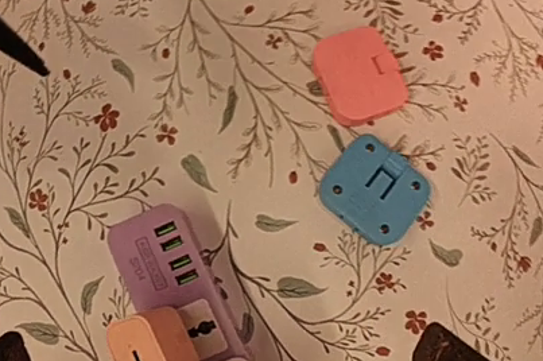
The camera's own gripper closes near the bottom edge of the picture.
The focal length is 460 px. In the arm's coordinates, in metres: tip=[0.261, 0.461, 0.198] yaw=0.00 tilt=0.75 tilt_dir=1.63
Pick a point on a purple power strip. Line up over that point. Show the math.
Purple power strip: at (165, 272)
Spot straight below the gripper: (238, 299)
Error right in the picture ~ -0.042 m
Error up in the picture ~ 0.019 m
Picture right, in the arm's axes = (cos(yaw), sin(yaw)) = (cos(0.00), sin(0.00)) = (1.000, 0.000)
Picture up, in the arm's axes = (-sin(yaw), cos(yaw)) = (0.000, 1.000)
Move = error right * picture right + error up * picture up = -0.042 * (1.000, 0.000) + 0.019 * (0.000, 1.000) = (-0.042, 0.019) m
Target = tip + move = (0.261, 0.461) + (-0.042, 0.019) = (0.219, 0.480) m
Length of the move = sqrt((-0.042)**2 + 0.019**2) = 0.046 m
Already lined up (within 0.02 m)? 0.046 >= 0.02, so no
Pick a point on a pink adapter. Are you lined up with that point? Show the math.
Pink adapter: at (356, 70)
Spot straight below the gripper: (238, 299)
Error right in the picture ~ 0.085 m
Error up in the picture ~ 0.148 m
Picture right, in the arm's axes = (cos(yaw), sin(yaw)) = (cos(0.00), sin(0.00)) = (1.000, 0.000)
Picture up, in the arm's axes = (-sin(yaw), cos(yaw)) = (0.000, 1.000)
Move = error right * picture right + error up * picture up = 0.085 * (1.000, 0.000) + 0.148 * (0.000, 1.000) = (0.085, 0.148) m
Target = tip + move = (0.261, 0.461) + (0.085, 0.148) = (0.346, 0.609) m
Length of the move = sqrt(0.085**2 + 0.148**2) = 0.171 m
Lined up (within 0.02 m)? 0.171 >= 0.02, so no
